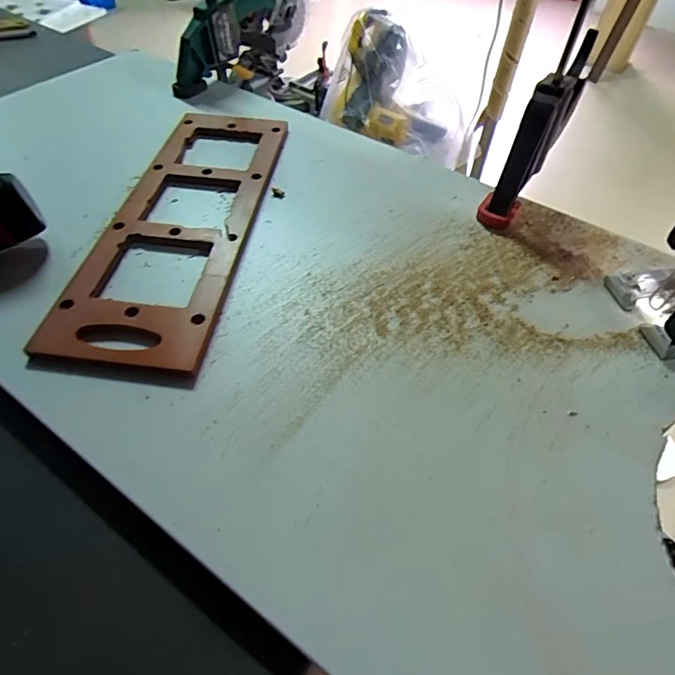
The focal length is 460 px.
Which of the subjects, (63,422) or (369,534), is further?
(63,422)

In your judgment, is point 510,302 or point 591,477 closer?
point 591,477

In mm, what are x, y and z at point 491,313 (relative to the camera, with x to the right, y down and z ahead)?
(113, -18, 336)

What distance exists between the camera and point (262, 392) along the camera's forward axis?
28.8 cm

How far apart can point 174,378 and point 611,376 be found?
0.934ft

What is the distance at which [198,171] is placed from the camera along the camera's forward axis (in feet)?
1.373

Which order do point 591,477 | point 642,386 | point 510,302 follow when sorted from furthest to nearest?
point 510,302 > point 642,386 > point 591,477

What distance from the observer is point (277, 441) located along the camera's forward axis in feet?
0.879

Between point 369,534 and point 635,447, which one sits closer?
point 369,534

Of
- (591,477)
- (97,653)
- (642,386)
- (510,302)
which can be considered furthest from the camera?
(510,302)

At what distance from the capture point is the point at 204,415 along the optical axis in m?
0.276

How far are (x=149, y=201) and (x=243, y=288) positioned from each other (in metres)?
0.132

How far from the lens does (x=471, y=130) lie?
1.504 m

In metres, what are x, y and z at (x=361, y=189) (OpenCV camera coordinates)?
(0.022, -0.136, 0.424)

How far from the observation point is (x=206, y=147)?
0.465 m

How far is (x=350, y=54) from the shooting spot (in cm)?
148.5

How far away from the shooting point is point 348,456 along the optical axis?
264 millimetres

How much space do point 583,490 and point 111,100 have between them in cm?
64.2

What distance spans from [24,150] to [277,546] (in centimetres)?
56.4

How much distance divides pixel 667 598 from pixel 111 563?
284 mm

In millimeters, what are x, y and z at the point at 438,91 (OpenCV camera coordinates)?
(319, -778, 1449)

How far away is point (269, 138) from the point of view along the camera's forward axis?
1.511 ft

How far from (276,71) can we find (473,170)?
2.863 ft
